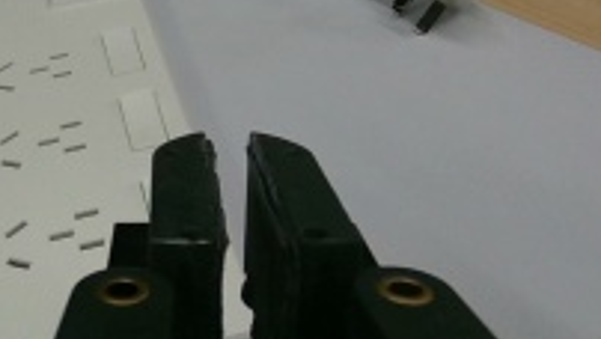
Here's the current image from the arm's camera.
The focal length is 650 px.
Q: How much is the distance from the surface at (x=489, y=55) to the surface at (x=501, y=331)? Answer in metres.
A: 0.137m.
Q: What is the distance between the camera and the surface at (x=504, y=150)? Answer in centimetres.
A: 26.3cm.
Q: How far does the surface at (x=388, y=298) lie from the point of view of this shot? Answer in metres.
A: 0.070m.
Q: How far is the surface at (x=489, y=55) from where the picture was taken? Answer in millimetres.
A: 302mm.
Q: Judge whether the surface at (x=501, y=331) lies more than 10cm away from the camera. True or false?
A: True.
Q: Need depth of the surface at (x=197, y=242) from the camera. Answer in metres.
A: 0.072m.
